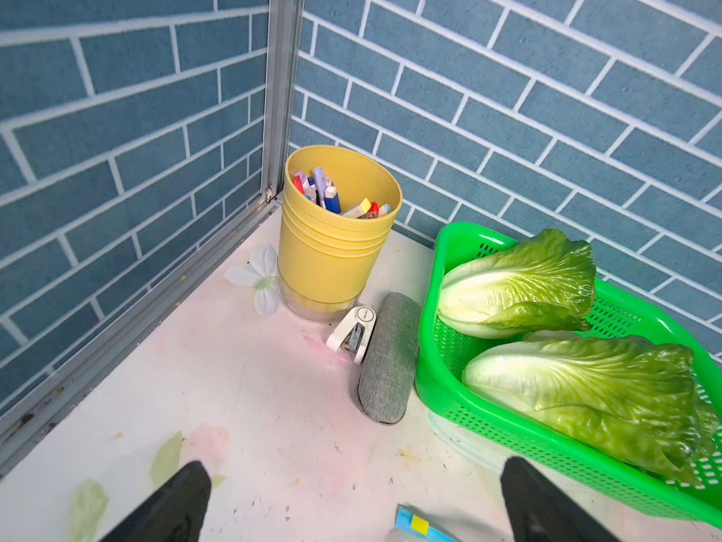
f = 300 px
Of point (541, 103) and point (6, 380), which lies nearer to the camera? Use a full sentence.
In this photo, of point (541, 103) and point (6, 380), the one closer to the camera is point (6, 380).
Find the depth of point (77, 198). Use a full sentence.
Measured from the camera, point (77, 198) is 26.2 centimetres away.
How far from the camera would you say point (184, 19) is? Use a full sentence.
The distance between the lens and point (184, 19) is 29.7 centimetres.
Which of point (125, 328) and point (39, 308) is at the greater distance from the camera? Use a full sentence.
Of point (125, 328) and point (39, 308), the more remote from the camera is point (125, 328).
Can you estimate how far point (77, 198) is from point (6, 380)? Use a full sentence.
The segment joining point (6, 380) and point (77, 198) has a length of 16.5 centimetres.
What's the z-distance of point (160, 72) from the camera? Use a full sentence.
The scene depth at point (160, 72) is 29.3 centimetres.
